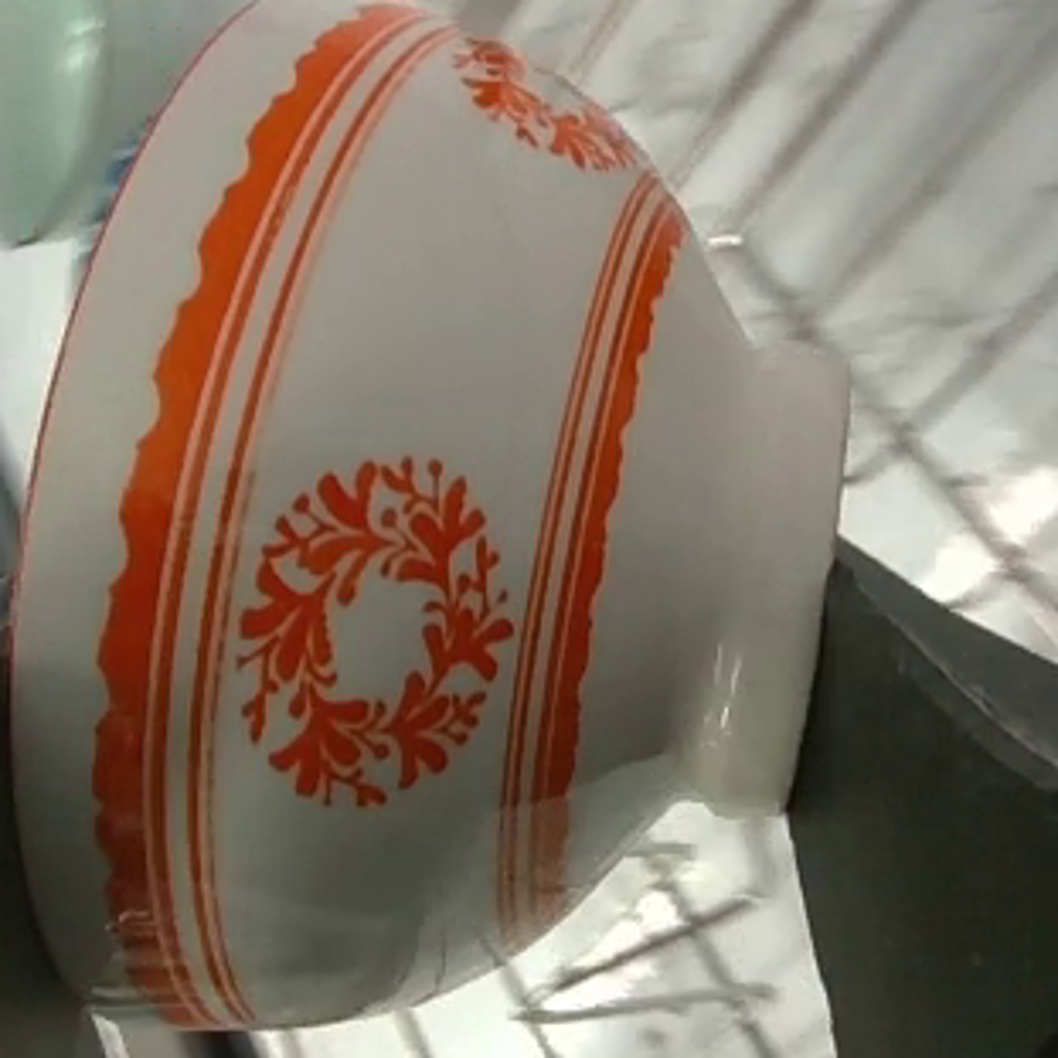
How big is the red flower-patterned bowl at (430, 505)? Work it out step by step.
Actual size: about 8.3 cm
Edges: (343, 1015), (514, 57)
Size in the image = sqrt((514 - 343)^2 + (1015 - 57)^2) = 973 px
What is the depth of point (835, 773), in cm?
11.0
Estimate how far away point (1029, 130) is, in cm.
25.6
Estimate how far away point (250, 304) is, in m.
0.096
